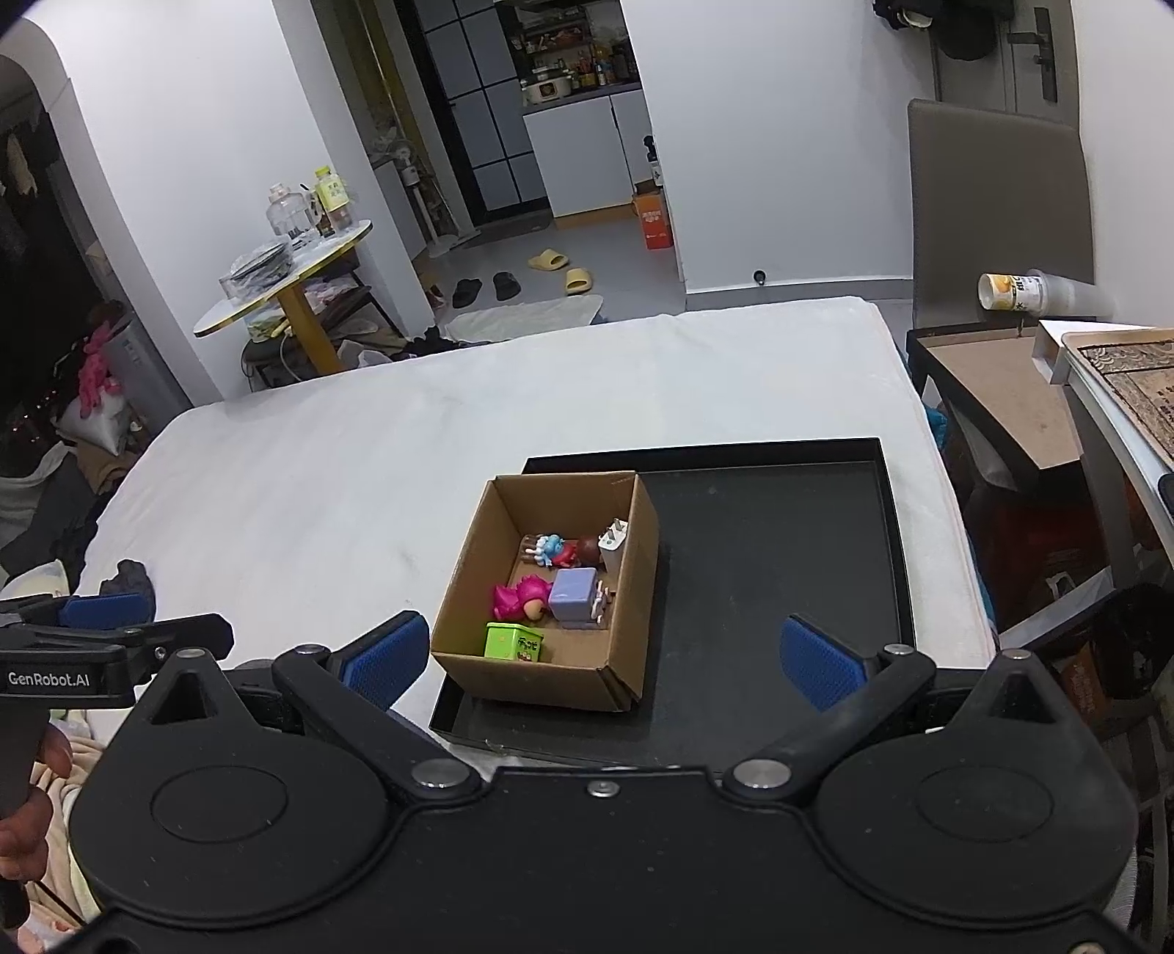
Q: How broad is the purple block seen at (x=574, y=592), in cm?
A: 4.1
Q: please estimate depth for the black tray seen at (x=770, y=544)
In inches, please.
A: 19.8
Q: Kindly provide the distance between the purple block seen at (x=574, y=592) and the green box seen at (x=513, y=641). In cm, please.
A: 6.8
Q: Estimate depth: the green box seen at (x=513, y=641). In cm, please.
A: 43.7
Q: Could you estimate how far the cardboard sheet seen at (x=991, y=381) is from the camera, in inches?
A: 23.7
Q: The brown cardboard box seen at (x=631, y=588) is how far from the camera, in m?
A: 0.426
